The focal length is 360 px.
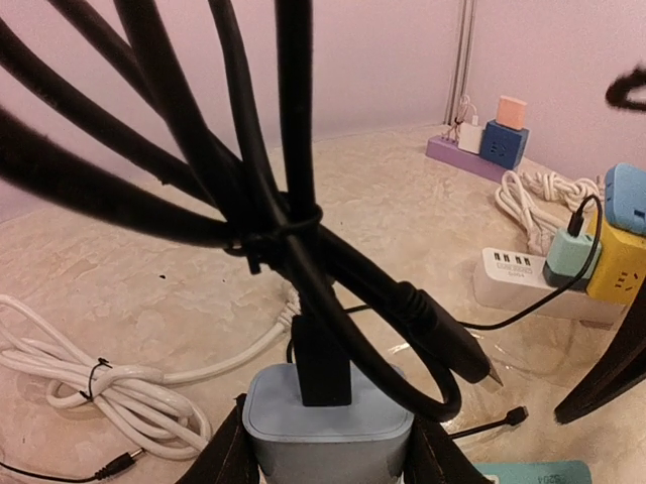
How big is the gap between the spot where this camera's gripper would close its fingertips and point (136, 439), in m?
0.156

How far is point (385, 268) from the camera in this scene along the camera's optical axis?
1.072 feet

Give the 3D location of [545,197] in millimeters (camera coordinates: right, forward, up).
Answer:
(338, 470, 69)

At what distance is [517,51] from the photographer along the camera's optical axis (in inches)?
25.25

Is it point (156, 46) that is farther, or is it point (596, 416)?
point (596, 416)

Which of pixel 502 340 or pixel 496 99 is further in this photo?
pixel 496 99

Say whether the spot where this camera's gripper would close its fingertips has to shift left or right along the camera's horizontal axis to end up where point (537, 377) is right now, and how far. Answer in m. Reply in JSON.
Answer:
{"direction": "right", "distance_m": 0.158}

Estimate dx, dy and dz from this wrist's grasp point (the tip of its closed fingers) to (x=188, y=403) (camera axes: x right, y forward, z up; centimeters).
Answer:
(-8.4, 9.7, -4.8)

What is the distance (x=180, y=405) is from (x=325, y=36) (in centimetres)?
60.4

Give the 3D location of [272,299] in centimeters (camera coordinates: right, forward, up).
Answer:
(-4.3, 28.7, -4.7)

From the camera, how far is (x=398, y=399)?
0.071m

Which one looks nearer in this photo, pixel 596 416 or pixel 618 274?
pixel 596 416

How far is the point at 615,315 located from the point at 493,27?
2.355ft

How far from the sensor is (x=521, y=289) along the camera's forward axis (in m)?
0.269

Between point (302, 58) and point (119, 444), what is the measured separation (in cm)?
22.9

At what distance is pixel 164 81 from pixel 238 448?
7.9cm

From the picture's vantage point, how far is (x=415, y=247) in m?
0.357

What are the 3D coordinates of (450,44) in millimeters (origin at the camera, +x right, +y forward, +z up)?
(303, 728, 474)

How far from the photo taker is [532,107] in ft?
2.179

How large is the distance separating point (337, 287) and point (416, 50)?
0.628m

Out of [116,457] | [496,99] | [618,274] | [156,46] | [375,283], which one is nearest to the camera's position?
[156,46]

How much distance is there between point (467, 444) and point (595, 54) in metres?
0.737

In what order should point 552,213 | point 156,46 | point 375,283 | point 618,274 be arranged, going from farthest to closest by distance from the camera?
point 552,213 → point 618,274 → point 375,283 → point 156,46

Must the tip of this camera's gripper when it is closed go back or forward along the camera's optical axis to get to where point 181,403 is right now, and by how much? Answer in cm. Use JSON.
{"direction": "forward", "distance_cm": 9.4}

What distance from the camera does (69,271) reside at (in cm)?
29.9

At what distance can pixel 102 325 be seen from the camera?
248 mm

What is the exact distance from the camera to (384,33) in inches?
24.47
